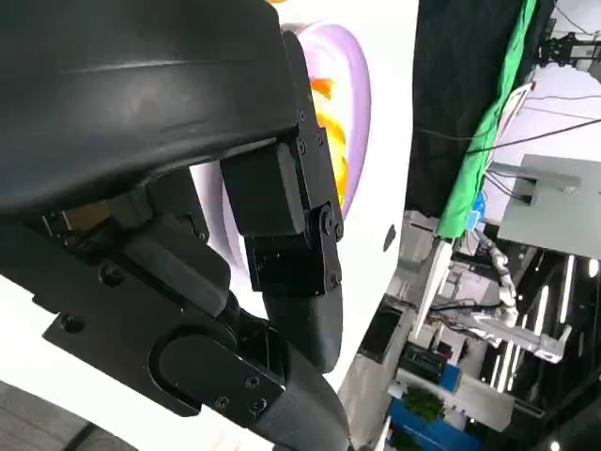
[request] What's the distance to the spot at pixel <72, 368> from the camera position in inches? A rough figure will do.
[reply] Roughly 8in
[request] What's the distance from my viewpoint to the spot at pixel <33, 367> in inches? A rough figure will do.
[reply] Roughly 7in
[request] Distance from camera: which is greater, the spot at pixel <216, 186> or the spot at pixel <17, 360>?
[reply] The spot at pixel <216, 186>
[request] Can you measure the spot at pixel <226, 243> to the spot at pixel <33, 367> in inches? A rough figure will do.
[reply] Roughly 5in
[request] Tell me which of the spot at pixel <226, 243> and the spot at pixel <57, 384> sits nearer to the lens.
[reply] The spot at pixel <57, 384>
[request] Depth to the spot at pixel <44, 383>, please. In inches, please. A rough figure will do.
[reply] Roughly 7in
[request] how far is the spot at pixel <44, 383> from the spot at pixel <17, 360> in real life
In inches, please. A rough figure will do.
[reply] Roughly 1in
